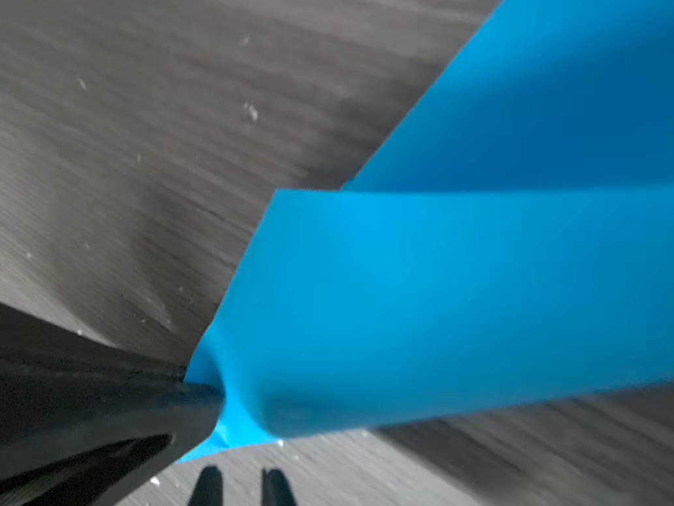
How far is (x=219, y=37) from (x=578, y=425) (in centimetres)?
10.7

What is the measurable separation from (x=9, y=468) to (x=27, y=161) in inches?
4.17

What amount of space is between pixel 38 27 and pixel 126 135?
0.05 m

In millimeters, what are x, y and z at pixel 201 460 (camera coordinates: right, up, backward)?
(-44, -62, -136)

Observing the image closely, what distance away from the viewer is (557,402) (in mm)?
95

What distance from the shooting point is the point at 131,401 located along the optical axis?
0.308ft

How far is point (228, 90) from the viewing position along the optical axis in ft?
0.34

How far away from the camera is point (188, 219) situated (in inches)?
4.58

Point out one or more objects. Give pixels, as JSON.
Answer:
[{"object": "paper", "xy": [594, 285]}]

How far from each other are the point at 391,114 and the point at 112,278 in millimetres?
100

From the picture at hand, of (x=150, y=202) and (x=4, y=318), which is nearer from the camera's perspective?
(x=4, y=318)

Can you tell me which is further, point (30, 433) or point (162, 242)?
point (162, 242)

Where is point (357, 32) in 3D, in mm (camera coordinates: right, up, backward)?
(3, 42, -90)

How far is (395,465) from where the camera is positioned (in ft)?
0.36

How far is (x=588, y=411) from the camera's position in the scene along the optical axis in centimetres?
9.3

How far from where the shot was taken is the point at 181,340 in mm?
128

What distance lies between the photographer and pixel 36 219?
0.14 meters

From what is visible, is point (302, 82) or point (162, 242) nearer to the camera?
point (302, 82)
